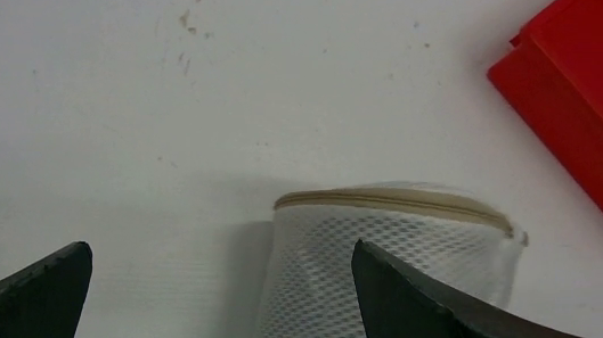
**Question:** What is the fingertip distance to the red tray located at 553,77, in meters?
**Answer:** 0.433

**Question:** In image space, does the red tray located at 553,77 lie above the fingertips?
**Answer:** yes

